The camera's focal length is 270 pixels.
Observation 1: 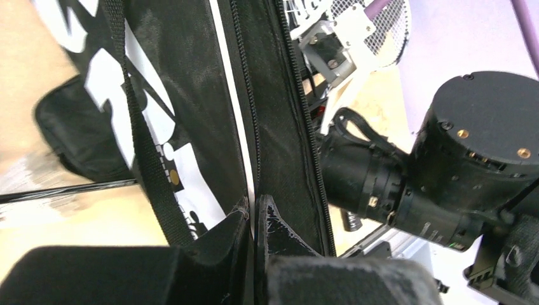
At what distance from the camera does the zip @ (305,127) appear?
15.4 centimetres
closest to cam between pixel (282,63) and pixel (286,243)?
pixel (286,243)
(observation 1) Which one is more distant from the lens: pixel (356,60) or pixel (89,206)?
pixel (89,206)
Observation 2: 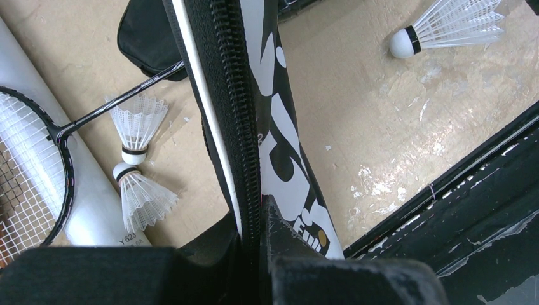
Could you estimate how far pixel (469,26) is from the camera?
21.9 centimetres
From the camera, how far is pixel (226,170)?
8.6 centimetres
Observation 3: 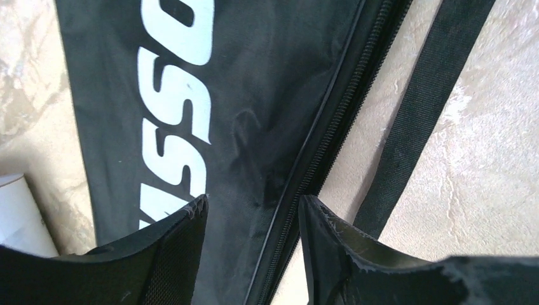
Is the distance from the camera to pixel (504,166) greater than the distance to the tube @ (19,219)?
no
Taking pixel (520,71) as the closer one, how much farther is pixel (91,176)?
8.3 centimetres
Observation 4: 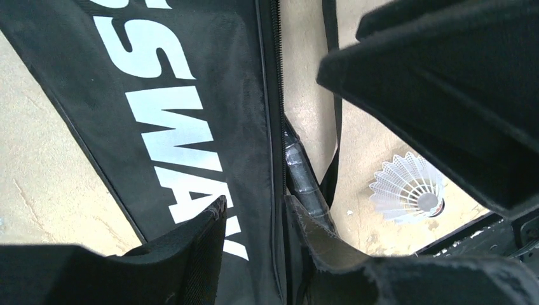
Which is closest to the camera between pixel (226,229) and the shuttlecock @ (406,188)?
pixel (226,229)
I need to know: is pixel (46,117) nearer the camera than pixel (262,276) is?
yes
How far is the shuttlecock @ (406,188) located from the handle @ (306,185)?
12.1 centimetres
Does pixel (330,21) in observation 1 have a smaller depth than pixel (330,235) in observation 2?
yes
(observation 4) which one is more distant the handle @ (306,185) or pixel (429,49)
the handle @ (306,185)
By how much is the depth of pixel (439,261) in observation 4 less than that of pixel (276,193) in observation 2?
12.7 centimetres
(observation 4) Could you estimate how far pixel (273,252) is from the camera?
23.7 centimetres
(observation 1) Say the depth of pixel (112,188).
25.7 centimetres
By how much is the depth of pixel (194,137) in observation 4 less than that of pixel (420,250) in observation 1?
42.2 centimetres
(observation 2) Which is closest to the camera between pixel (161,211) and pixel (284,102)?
pixel (284,102)
